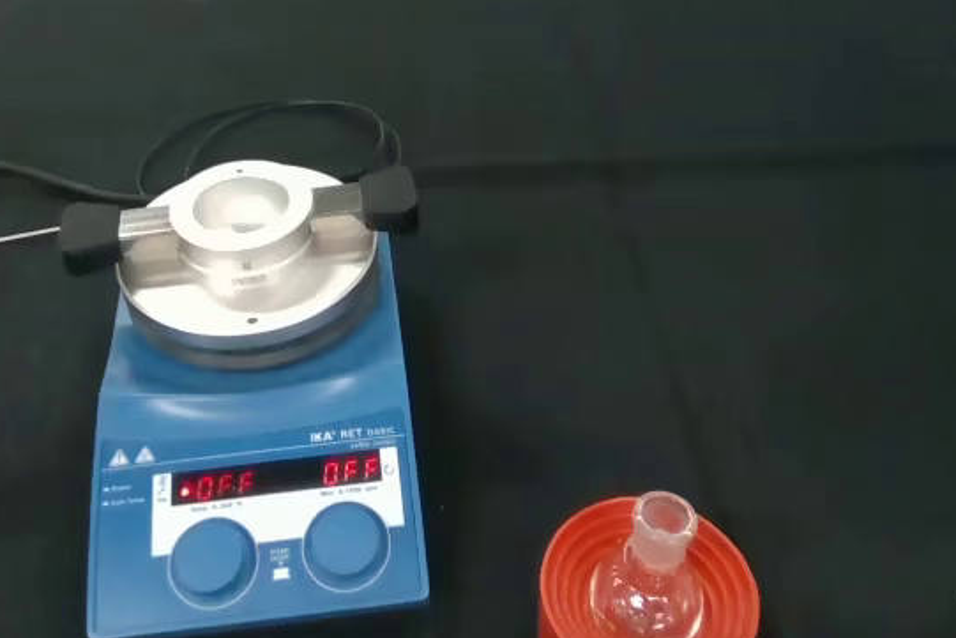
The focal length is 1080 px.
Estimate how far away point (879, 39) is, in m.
0.921
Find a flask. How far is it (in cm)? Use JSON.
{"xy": [652, 585], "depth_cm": 46.4}
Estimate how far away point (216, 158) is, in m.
0.805
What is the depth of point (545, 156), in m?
0.801
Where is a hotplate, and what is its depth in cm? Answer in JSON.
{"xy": [258, 417], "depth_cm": 54.8}
